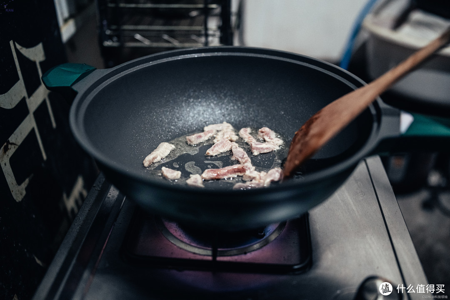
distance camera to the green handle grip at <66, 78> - 416mm
